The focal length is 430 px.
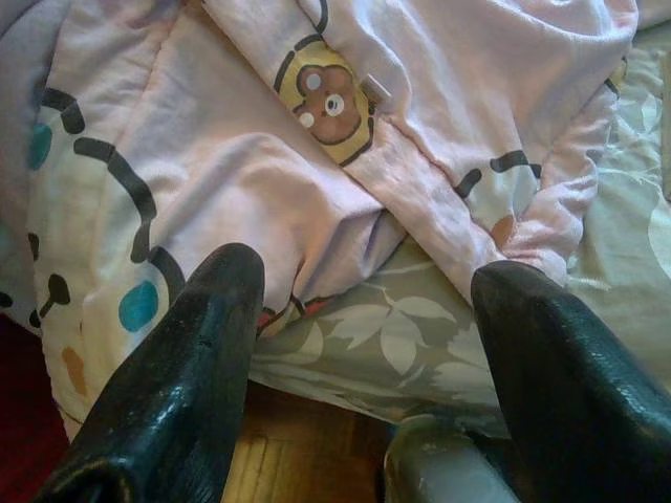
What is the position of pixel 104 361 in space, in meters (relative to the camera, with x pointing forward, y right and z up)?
(0.240, -0.132, -0.064)

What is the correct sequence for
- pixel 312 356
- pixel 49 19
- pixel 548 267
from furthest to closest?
pixel 312 356 > pixel 548 267 > pixel 49 19

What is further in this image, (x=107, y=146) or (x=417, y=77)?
(x=417, y=77)

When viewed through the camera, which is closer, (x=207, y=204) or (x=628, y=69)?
(x=207, y=204)

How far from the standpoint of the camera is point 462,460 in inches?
11.30

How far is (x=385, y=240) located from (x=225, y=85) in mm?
135

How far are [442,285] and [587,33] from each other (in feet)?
0.616

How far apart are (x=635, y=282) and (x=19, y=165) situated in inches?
15.35

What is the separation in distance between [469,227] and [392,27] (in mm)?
135

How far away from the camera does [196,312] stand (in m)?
0.070

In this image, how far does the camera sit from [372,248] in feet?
0.896

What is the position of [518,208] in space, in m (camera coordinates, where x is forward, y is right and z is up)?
(0.280, 0.120, 0.027)

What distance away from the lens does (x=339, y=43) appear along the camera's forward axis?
25.4 centimetres

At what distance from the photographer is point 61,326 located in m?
0.262

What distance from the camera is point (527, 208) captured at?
0.283m

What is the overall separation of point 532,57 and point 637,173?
0.127 m

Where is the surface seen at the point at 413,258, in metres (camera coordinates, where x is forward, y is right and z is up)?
(0.286, 0.051, -0.007)

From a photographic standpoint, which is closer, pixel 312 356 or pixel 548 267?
pixel 548 267

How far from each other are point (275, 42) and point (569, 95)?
19.6 cm

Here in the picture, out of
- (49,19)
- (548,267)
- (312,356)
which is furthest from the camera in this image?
(312,356)

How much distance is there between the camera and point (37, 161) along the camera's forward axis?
0.233 m

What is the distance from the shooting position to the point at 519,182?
278 millimetres

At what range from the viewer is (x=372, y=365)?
0.306 meters
